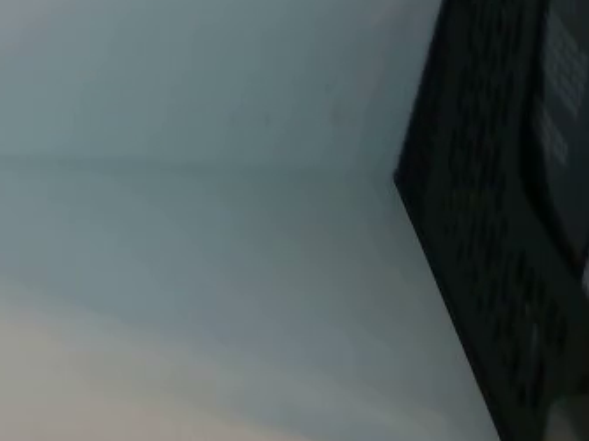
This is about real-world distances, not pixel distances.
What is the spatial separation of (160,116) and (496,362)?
0.787 feet

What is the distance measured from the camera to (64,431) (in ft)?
1.512

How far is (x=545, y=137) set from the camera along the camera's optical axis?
18.69 inches

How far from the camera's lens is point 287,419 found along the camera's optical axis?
0.493 m

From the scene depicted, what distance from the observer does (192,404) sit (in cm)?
48.9

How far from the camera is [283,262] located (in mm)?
591

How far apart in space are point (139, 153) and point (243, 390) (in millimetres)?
191

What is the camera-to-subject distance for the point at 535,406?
477 mm

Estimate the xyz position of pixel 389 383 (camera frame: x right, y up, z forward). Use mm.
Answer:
(46, -80, 525)

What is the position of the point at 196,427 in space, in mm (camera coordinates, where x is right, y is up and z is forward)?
(-44, -93, 477)

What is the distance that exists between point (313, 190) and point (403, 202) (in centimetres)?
5.5

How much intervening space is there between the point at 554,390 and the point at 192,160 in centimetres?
27.2

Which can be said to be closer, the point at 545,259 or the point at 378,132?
the point at 545,259

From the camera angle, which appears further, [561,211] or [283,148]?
[283,148]

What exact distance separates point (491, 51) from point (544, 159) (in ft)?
0.274

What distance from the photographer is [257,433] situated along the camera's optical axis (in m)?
0.482

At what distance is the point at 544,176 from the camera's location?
18.74 inches

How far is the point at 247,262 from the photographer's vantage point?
0.585 meters

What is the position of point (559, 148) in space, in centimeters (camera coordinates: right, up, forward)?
(11.2, 3.1, 46.1)

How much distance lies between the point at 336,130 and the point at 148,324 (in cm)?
19.1

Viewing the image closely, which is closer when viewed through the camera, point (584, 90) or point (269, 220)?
point (584, 90)
